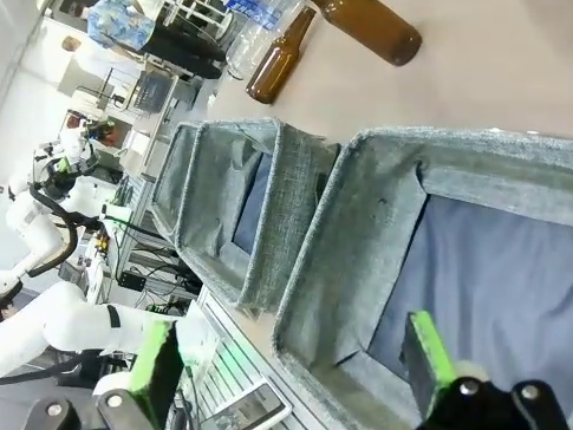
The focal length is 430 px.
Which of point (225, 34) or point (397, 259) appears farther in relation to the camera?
point (225, 34)

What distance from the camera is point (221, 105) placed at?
40.69 inches

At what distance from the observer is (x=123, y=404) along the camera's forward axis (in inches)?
3.74

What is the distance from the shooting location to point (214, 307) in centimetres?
103.1

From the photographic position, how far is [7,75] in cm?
441.2

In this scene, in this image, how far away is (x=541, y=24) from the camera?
314mm

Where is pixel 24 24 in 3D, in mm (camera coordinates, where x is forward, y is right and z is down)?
(4210, -3270, -2357)

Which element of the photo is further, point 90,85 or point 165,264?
point 90,85

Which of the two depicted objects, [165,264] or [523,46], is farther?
[165,264]

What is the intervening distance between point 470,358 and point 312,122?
0.422m

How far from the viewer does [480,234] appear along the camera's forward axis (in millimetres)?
318

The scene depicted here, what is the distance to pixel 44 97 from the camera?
16.144ft

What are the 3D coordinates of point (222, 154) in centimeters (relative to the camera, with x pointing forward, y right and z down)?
(70.2, -10.7, -10.2)

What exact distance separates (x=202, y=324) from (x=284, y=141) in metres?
0.718

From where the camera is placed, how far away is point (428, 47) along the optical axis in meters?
0.444

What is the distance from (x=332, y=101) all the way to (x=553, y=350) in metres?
0.449

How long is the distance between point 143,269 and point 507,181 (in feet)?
7.921
